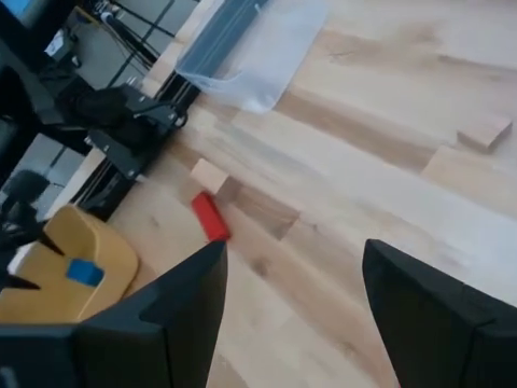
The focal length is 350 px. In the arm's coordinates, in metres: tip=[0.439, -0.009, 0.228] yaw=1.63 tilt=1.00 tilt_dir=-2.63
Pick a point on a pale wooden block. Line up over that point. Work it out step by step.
Pale wooden block: pixel (481, 136)
Going straight down, the gripper lands at: (440, 335)
Gap right in the image ~ 0.072 m
Gap up in the image ~ 0.159 m
Image right, in the arm's axes = (cos(yaw), sin(yaw)) = (cos(1.63), sin(1.63)) = (-0.059, 0.998)
Image up, in the arm's axes = (-sin(yaw), cos(yaw)) = (-0.998, -0.059)
Move = gap right * image right + gap up * image up = 0.072 * (-0.059, 0.998) + 0.159 * (-0.998, -0.059) = (-0.163, 0.062) m
Target = tip + move = (0.439, -0.009) + (-0.163, 0.062) = (0.276, 0.053) m
Distance to move = sqrt((-0.163)**2 + 0.062**2) = 0.174 m
Lined up before the move (within 0.02 m)? 0.174 >= 0.02, so no
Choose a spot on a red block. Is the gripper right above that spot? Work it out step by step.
Red block: pixel (204, 206)
Going straight down, the gripper lands at: (440, 335)
Gap right in the image ~ -0.238 m
Gap up in the image ~ 0.165 m
Image right, in the arm's axes = (cos(yaw), sin(yaw)) = (cos(1.63), sin(1.63)) = (-0.059, 0.998)
Image up, in the arm's axes = (-sin(yaw), cos(yaw)) = (-0.998, -0.059)
Move = gap right * image right + gap up * image up = -0.238 * (-0.059, 0.998) + 0.165 * (-0.998, -0.059) = (-0.151, -0.247) m
Target = tip + move = (0.439, -0.009) + (-0.151, -0.247) = (0.288, -0.256) m
Distance to move = sqrt((-0.151)**2 + (-0.247)**2) = 0.289 m
Lined up (within 0.02 m)? 0.289 >= 0.02, so no
